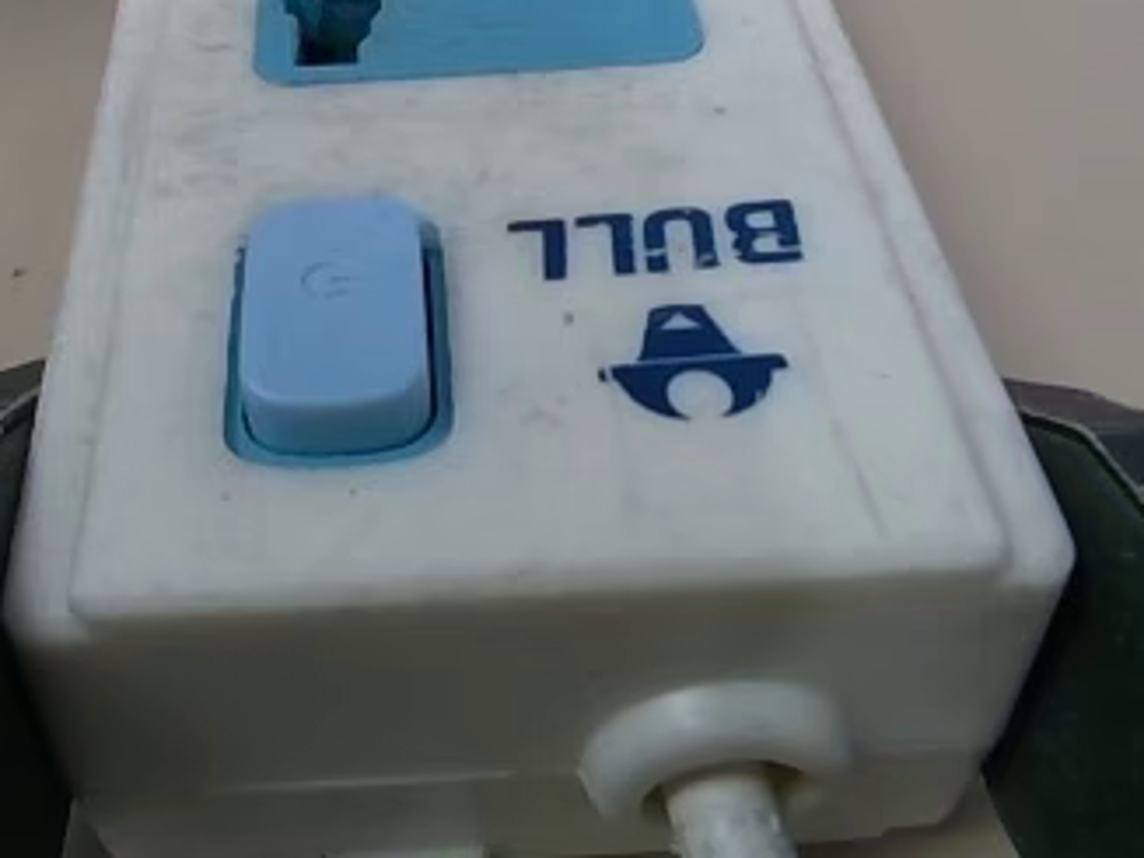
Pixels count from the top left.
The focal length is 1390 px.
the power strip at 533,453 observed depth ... 7.3 centimeters
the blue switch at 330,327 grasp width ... 1.0 centimeters
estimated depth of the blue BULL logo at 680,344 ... 7.8 centimeters
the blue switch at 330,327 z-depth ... 7.6 centimeters
